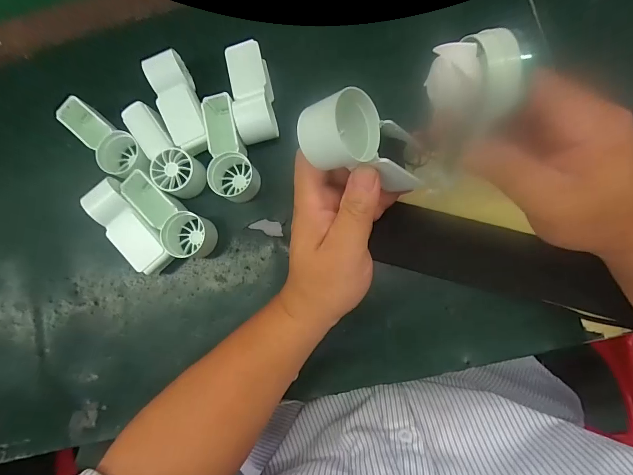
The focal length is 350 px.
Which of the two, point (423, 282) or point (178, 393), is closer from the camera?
point (178, 393)

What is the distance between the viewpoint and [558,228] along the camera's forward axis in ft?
0.650

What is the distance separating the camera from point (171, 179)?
307 mm

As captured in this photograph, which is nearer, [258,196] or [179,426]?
[179,426]

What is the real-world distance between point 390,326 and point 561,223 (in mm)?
159

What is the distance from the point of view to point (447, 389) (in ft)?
1.064

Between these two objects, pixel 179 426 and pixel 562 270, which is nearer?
pixel 179 426

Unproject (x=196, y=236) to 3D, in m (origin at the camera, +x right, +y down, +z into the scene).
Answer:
(-0.113, -0.001, 0.330)

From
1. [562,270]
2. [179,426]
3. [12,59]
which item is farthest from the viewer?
[12,59]

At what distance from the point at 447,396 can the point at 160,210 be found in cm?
32.6

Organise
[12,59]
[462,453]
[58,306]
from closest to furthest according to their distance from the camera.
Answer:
[462,453] → [58,306] → [12,59]

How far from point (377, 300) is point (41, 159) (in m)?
0.648

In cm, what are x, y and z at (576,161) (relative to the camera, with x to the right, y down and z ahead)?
(13.4, -3.9, 18.2)

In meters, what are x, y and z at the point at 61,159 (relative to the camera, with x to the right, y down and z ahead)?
(-0.480, -0.146, 0.660)

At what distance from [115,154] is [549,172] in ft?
1.171

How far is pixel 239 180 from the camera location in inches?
13.09

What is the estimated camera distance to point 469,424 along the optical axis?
29.0 centimetres

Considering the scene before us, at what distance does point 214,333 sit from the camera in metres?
0.321

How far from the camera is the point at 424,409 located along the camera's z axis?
0.307 meters

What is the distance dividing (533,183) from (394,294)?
148mm

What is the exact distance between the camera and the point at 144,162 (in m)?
0.316

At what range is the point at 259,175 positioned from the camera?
1.085 feet

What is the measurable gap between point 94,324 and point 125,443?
12.8 centimetres
